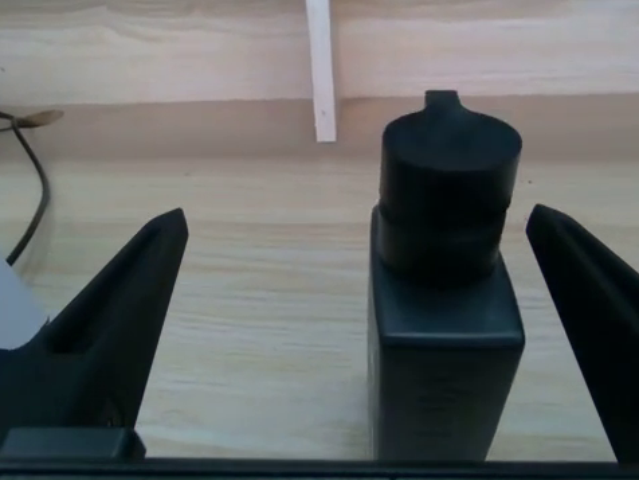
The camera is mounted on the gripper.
How far into the scene is the spot at x=459, y=269, counting from the camera, in metres? Format: JSON
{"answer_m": 0.101}
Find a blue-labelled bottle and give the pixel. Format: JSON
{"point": null}
I'd like the distance from the camera to the spot at x=549, y=241. (Unit: metres) Format: JSON
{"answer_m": 0.109}
